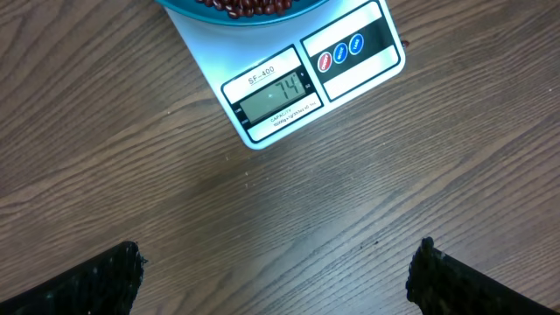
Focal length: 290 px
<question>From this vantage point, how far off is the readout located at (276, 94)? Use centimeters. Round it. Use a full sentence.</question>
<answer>The image puts the readout located at (276, 94) at a depth of 23 cm.</answer>
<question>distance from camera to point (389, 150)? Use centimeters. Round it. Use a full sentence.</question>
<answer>Point (389, 150) lies at roughly 26 cm from the camera.</answer>
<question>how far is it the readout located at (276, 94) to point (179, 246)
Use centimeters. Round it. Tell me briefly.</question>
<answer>Straight-line distance, the readout located at (276, 94) to point (179, 246): 17 cm.</answer>
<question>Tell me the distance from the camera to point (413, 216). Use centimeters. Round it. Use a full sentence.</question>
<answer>Along the camera's viewing axis, point (413, 216) is 28 cm out.</answer>
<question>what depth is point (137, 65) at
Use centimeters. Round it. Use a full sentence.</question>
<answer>From the viewpoint of this photo, point (137, 65) is 24 cm away.</answer>
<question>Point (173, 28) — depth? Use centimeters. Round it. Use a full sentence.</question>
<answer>Relative to the camera, point (173, 28) sits at a depth of 24 cm.</answer>
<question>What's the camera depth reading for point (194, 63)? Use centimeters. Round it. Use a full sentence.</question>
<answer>The camera is separated from point (194, 63) by 25 cm.</answer>
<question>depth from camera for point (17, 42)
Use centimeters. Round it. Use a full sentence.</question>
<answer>The depth at point (17, 42) is 24 cm.</answer>
